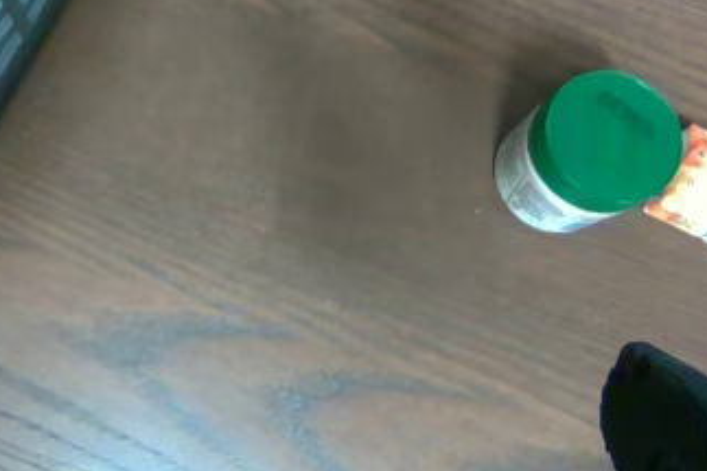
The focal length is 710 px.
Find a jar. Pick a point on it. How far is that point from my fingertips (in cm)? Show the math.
Where the fingertips would meet: pixel (263, 383), depth: about 9.5 cm
Jar: pixel (587, 161), depth: about 33.0 cm
Ahead = object depth - fingertip depth = 33.0 - 9.5 = 23.5 cm
Right of the fingertips: about 14.8 cm
Down from the fingertips: about -2.0 cm
Straight-line distance = sqrt(ahead^2 + right^2 + down^2) = sqrt(23.5^2 + 14.8^2 + (-2.0)^2) = 27.8 cm
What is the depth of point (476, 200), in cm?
40.9
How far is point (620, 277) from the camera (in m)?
0.397
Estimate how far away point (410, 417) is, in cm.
37.5
